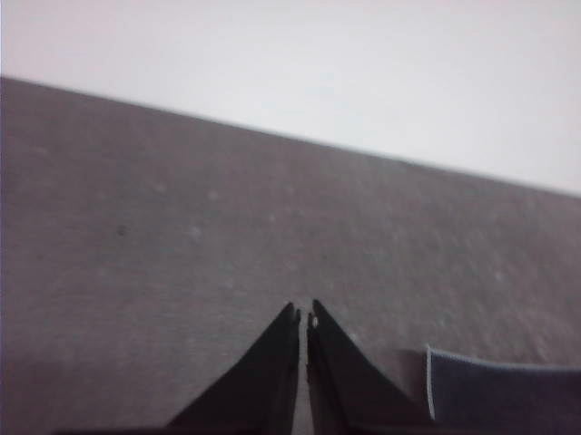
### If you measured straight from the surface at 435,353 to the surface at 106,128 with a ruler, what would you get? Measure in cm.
About 52.1 centimetres.

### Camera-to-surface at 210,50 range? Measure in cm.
About 61.8 centimetres.

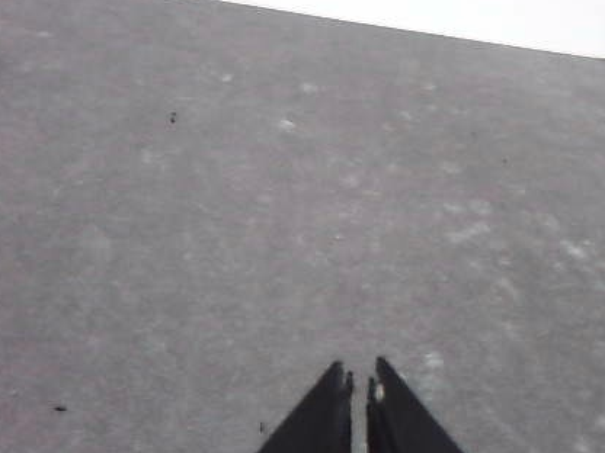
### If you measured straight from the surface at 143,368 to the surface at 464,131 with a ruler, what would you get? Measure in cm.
About 33.6 centimetres.

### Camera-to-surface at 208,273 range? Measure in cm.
About 32.7 centimetres.

